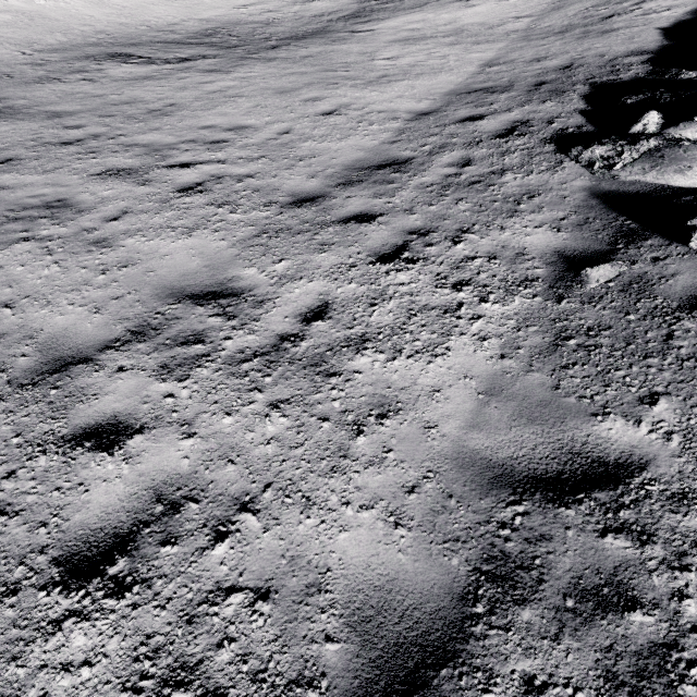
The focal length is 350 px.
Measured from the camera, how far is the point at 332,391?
11.0 feet

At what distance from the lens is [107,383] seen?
3.50m

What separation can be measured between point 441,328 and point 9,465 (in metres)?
4.14

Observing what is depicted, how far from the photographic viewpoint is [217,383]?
3459 mm

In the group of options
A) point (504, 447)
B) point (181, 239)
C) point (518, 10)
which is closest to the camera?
point (504, 447)

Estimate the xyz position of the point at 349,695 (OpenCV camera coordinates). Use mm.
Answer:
(3, 2004, 2014)

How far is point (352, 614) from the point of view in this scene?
226cm

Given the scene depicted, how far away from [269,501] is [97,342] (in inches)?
109

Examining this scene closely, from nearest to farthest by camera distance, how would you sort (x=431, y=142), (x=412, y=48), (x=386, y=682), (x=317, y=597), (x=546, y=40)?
1. (x=386, y=682)
2. (x=317, y=597)
3. (x=431, y=142)
4. (x=546, y=40)
5. (x=412, y=48)

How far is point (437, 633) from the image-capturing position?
2160mm

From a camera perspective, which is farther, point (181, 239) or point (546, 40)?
point (546, 40)

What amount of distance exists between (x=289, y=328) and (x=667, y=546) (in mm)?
3561

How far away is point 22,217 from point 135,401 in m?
4.83

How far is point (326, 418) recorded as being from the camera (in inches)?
125

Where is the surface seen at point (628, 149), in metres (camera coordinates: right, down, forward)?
(4.08, -2.89, 5.07)

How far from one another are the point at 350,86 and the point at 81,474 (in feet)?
34.5

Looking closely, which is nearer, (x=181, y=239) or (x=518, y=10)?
(x=181, y=239)

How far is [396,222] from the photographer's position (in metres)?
4.98

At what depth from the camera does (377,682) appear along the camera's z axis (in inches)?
80.3

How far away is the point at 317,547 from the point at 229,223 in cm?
471

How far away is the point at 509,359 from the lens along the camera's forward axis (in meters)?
3.43

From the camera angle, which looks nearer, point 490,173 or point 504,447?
point 504,447

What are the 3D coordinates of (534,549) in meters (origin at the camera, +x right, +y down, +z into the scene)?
(1.28, 1.39, 2.41)
